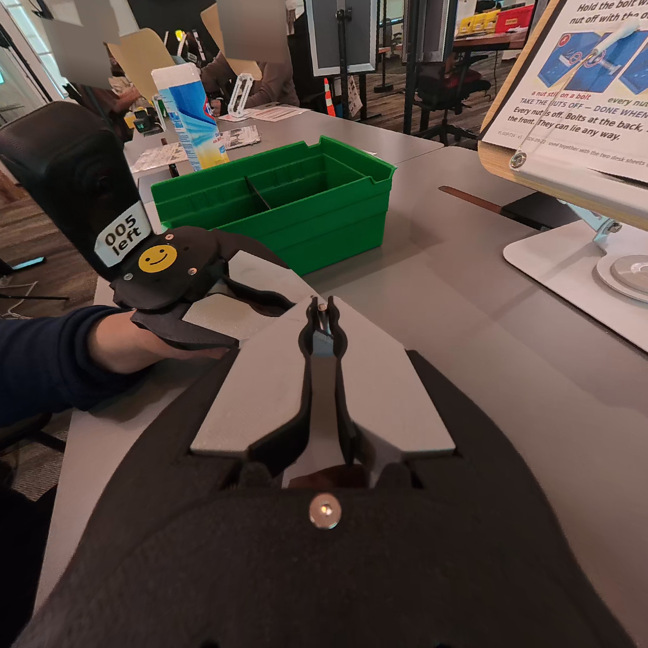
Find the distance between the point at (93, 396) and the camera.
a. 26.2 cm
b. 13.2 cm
a.
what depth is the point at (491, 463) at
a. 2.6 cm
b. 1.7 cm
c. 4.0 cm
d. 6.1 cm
d.
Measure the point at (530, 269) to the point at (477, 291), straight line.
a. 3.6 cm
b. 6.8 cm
b.
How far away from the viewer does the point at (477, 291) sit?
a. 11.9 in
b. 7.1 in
a.
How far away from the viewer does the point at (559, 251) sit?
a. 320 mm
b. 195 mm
a.
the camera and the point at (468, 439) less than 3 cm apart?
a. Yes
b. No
b.
